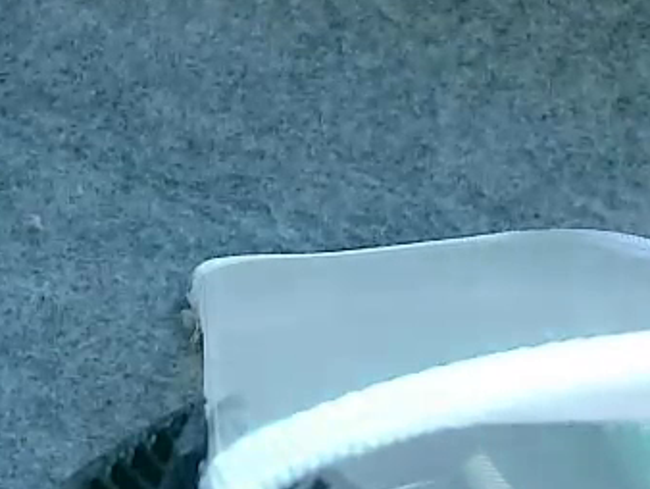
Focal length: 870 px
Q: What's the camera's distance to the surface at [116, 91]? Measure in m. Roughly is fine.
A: Somewhere near 0.32 m.
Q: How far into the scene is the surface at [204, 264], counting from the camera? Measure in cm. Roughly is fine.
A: About 31 cm from the camera.
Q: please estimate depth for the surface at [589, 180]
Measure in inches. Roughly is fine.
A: I'd estimate 13 in.
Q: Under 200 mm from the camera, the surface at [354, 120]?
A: No.
